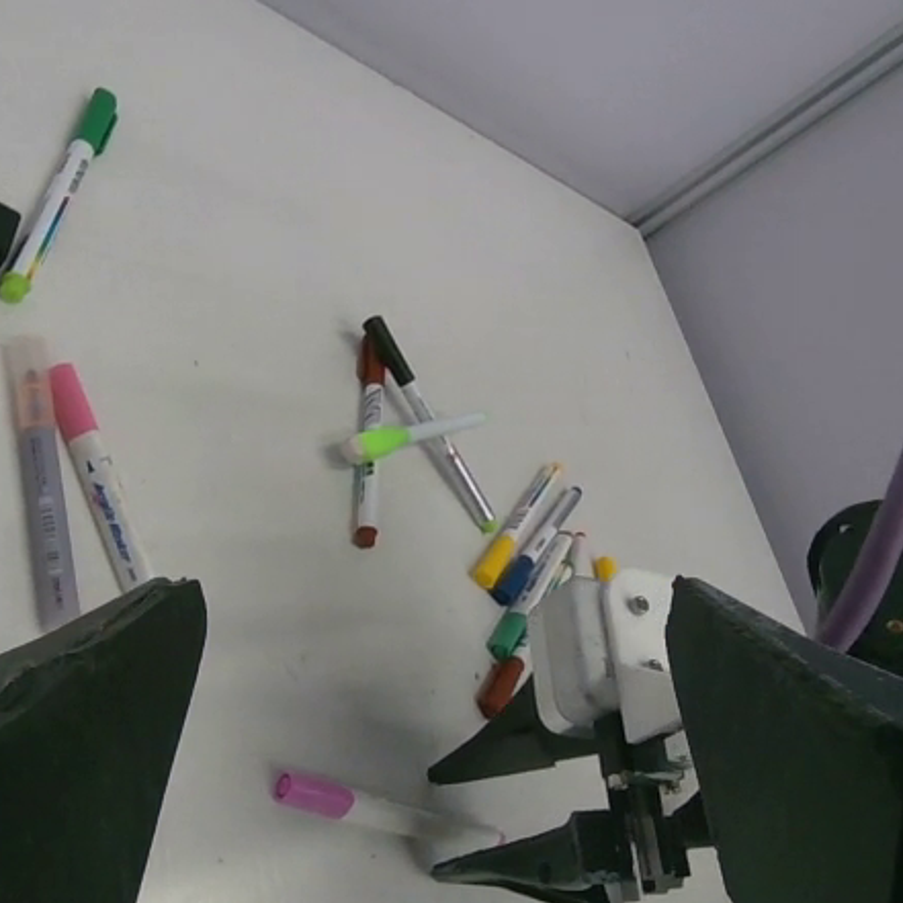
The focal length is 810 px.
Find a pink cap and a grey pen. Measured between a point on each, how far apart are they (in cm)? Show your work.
Pink cap: at (74, 418), depth ≈ 30.6 cm
Grey pen: at (25, 353), depth ≈ 30.5 cm
Offset in the image plane ≈ 3.1 cm
Depth offset = 30.6 - 30.5 = 0.1 cm
Distance = √(offset in the image plane² + depth offset²) = √(3.1² + 0.1²) = 3.1 cm
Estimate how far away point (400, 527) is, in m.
0.425
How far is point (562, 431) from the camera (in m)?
0.596
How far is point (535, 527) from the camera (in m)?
0.512
